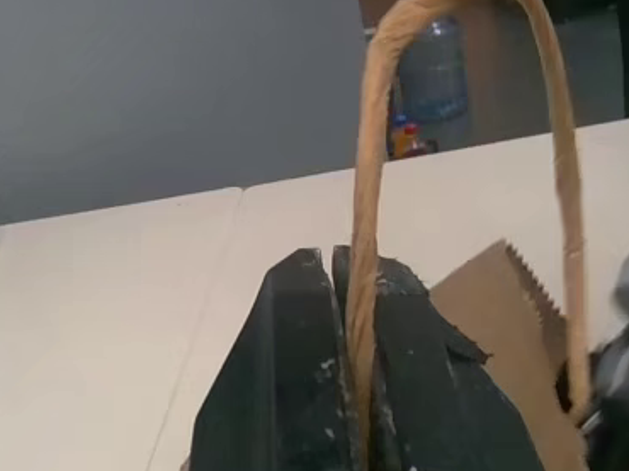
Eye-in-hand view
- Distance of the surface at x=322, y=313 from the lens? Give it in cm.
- About 7.3 cm.
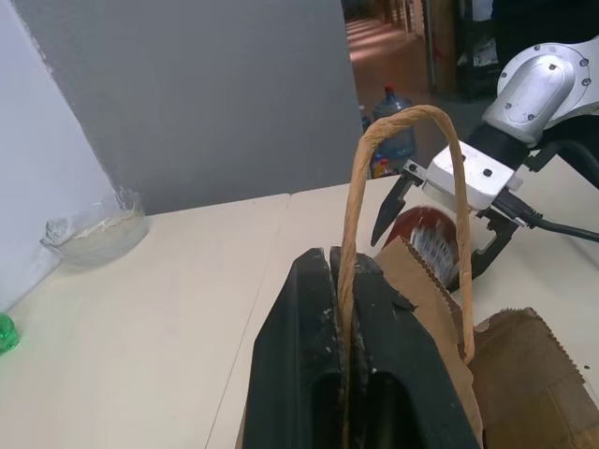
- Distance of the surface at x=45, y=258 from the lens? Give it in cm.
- About 61.3 cm.
